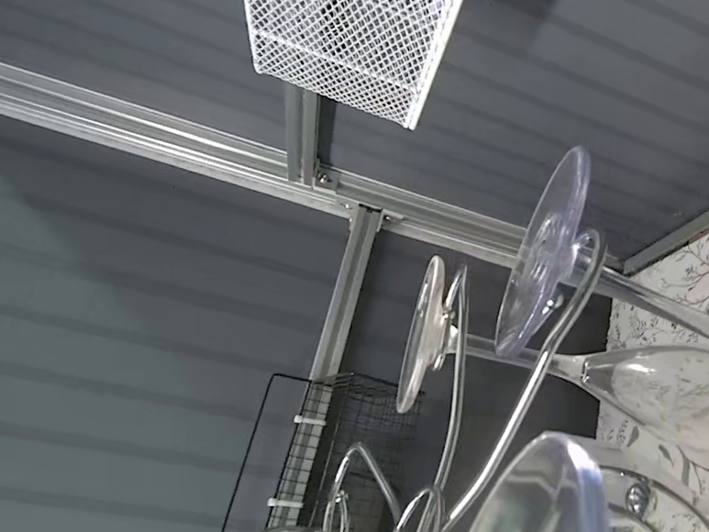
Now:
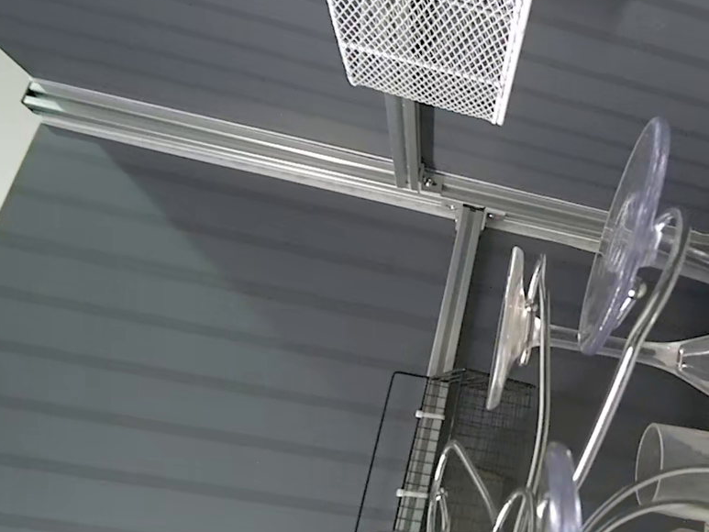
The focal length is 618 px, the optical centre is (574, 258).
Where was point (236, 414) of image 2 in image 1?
[83, 414]
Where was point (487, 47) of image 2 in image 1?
[407, 52]
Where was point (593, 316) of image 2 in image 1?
[509, 328]
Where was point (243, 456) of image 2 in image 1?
[89, 461]
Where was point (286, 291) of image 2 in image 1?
[153, 282]
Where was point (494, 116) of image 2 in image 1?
[407, 121]
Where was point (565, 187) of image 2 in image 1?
[466, 195]
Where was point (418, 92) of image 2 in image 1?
[328, 87]
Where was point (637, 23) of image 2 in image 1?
[551, 45]
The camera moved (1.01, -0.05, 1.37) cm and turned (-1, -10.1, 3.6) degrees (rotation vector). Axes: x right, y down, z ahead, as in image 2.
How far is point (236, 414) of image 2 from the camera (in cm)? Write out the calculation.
Same point in image 1: (83, 414)
Lens distortion: small, but non-square pixels can throw off triangulation
Estimated depth: about 75.7 cm
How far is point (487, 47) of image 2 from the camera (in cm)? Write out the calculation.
Same point in image 1: (407, 52)
Lens distortion: small, but non-square pixels can throw off triangulation
Estimated depth: about 35.2 cm
